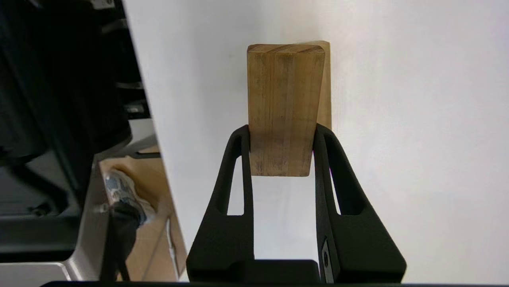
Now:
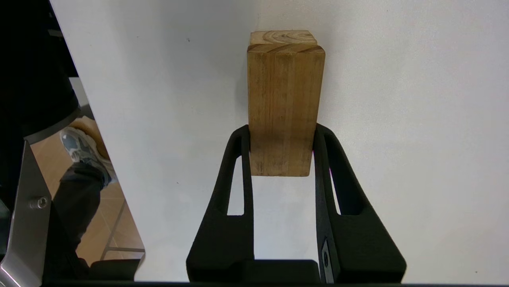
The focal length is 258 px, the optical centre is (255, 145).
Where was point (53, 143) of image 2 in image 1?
hidden
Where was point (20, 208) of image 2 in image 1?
[88, 210]
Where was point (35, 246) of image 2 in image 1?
[96, 247]
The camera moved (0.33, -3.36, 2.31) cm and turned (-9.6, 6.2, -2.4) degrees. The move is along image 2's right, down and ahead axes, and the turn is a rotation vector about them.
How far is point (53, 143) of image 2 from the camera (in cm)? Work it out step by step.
Same point in image 1: hidden, so can't triangulate
Estimated depth ≈ 105.0 cm
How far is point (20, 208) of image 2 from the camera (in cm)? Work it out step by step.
Same point in image 1: (88, 210)
Lens distortion: small
Corrected for the turn = (88, 210) rotated by (9.6, -6.2, 2.4) degrees = (49, 161)
Shift in y = 161 - 208 = -47 px
Pixels from centre = 161 - 145 = 16 px
Depth = (focal length · move down - pixels from centre · move ahead) / shift = (258 · (-3.36) - 16 · 2.31) / (-47) = (-866.88 - 36.96) / (-47) = -903.84 / (-47) = 19.2 cm
